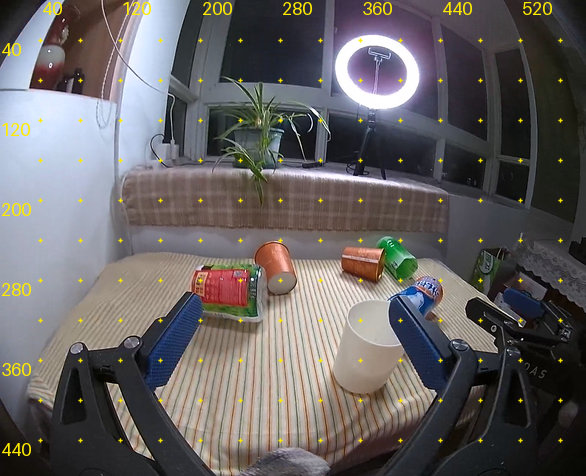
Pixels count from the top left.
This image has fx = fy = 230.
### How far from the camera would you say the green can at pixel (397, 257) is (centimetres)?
46.4 centimetres.

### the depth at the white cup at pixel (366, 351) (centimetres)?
17.7 centimetres.

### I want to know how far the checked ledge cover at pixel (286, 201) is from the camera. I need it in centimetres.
52.7 centimetres.

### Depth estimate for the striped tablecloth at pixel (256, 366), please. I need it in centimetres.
23.8 centimetres.

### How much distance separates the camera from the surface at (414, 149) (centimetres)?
133.9 centimetres.

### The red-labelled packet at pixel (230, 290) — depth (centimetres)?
27.9 centimetres.

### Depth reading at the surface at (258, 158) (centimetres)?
46.2 centimetres.

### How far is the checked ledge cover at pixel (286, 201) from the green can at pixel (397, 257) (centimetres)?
28.6 centimetres.

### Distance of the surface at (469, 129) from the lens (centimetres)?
126.9 centimetres.

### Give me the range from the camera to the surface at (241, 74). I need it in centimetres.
104.7 centimetres.

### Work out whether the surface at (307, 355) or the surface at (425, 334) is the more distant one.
The surface at (307, 355).

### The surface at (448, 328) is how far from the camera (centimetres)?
29.9 centimetres.

